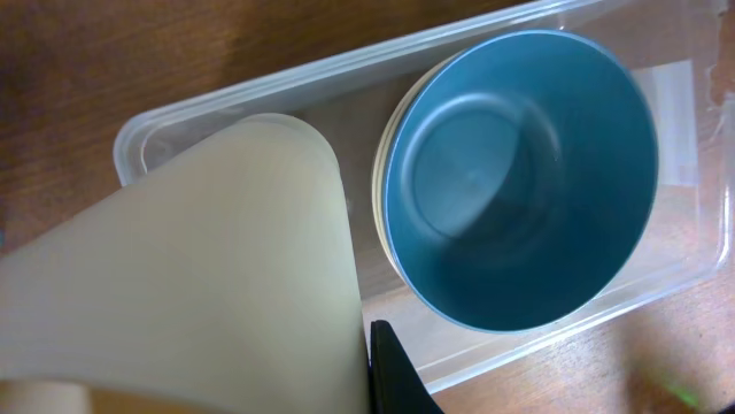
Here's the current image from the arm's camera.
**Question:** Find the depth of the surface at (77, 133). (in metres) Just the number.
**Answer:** 0.239

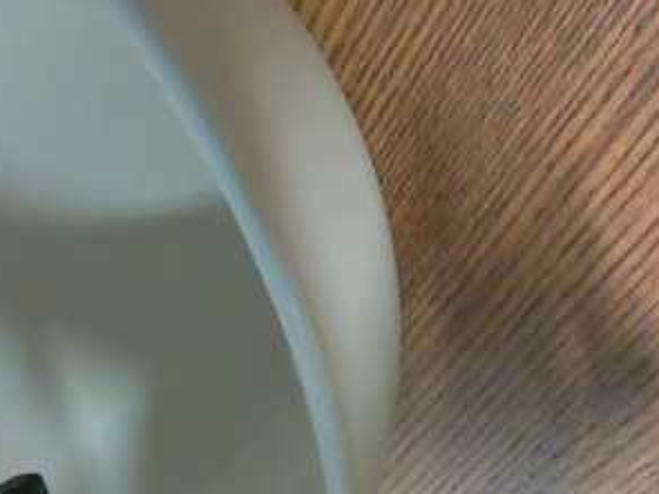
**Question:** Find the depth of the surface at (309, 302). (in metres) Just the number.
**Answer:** 0.060

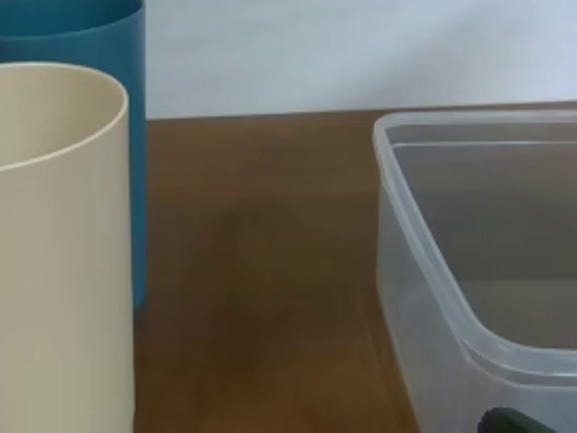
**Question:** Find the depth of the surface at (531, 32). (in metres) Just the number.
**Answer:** 0.638

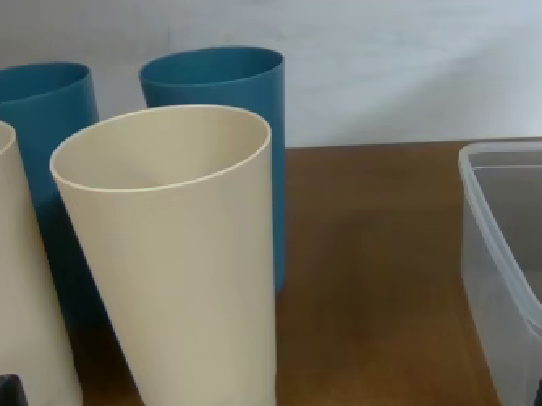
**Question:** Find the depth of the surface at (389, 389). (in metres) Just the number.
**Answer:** 0.304

